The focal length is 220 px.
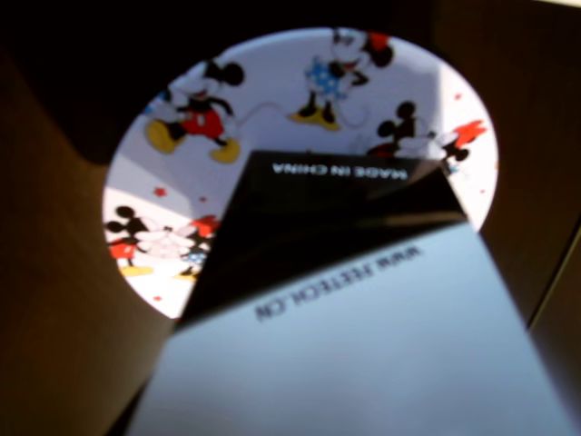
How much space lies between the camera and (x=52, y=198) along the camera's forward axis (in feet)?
0.286

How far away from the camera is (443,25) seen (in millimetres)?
64

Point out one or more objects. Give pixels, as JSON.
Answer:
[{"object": "zirlivani", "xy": [272, 85]}, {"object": "servo box", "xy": [363, 345]}]

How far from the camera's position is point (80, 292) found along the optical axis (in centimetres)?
10.6

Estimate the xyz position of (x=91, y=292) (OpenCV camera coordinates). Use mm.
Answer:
(-92, 35, 106)

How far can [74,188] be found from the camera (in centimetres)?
8.5

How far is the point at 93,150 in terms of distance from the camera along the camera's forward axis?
3.11 inches

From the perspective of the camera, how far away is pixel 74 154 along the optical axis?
0.080 m

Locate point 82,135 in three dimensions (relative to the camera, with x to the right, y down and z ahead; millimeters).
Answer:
(-70, -29, 77)

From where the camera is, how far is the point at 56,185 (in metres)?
0.085

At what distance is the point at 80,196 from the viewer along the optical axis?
0.086 metres
